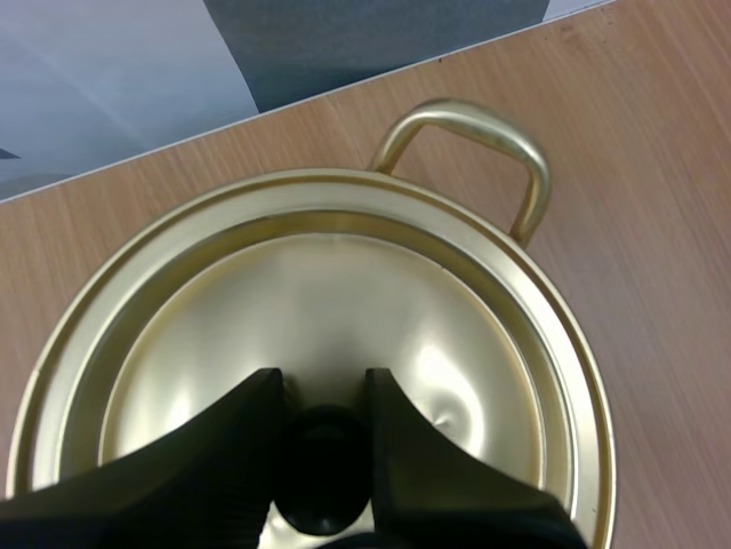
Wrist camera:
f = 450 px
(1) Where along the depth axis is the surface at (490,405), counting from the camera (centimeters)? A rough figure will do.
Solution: Looks like 14cm.
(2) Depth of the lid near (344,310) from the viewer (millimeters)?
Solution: Close to 142mm.
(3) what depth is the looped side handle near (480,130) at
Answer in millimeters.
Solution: It's about 124mm away.
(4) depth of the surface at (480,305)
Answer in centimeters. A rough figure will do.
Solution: The depth is 14cm.
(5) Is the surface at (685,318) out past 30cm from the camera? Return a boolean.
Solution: False
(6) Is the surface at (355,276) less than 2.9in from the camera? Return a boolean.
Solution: False
